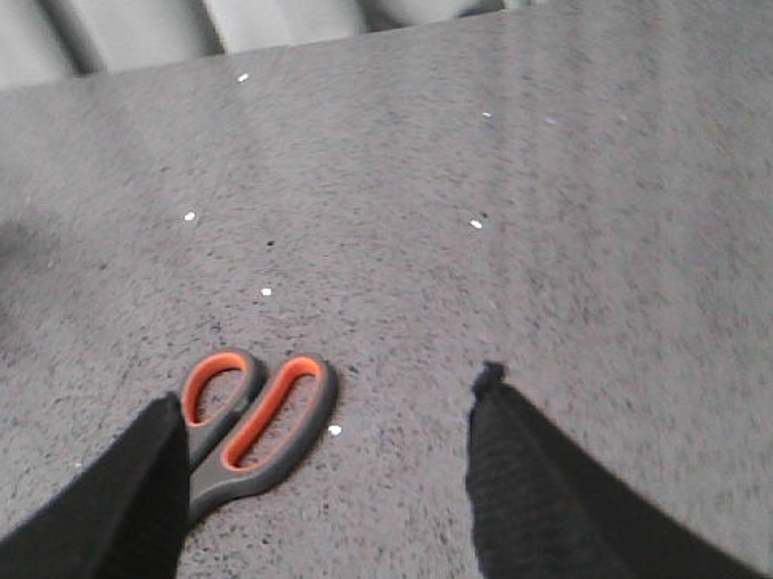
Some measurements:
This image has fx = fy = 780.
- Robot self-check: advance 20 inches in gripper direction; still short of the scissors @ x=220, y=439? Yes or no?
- no
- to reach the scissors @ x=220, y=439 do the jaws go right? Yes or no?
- no
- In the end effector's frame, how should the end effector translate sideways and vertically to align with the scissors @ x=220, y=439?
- left 1.9 inches and down 5.4 inches
